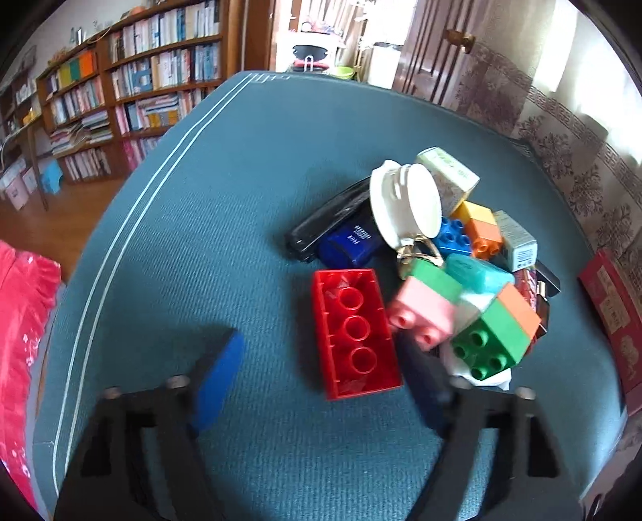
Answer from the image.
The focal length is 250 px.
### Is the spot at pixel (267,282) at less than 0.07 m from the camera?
nope

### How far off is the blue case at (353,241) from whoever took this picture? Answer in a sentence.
Relative to the camera, the blue case at (353,241) sits at a depth of 13.9 cm.

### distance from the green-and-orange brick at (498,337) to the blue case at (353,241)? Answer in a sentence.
The blue case at (353,241) lies at a distance from the green-and-orange brick at (498,337) of about 9.3 cm.

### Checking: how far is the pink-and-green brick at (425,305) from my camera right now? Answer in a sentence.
The camera sees the pink-and-green brick at (425,305) at a depth of 10.9 cm.

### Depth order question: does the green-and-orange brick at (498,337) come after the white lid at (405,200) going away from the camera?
nope

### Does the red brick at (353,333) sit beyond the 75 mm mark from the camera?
yep

